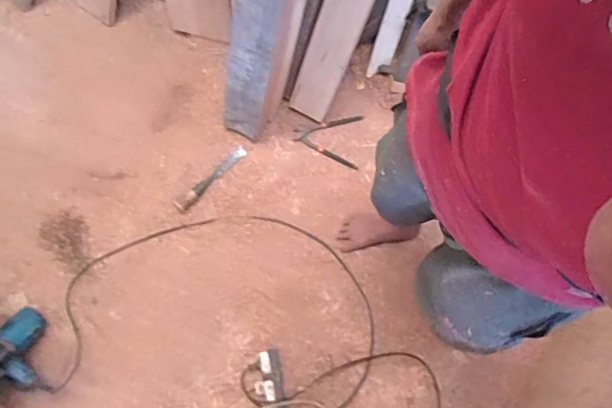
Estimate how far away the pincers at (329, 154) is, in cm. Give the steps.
Opposite edges: (294, 141), (363, 118)
Physical span ≈ 22.1 cm
Span in pixels = √((363 - 294)² + (141 - 118)²) = 73 px
Focal length ≈ 480 px
Depth = focal length × physical span / span in pixels = 480 × 22.1 / 73 = 145.3 cm
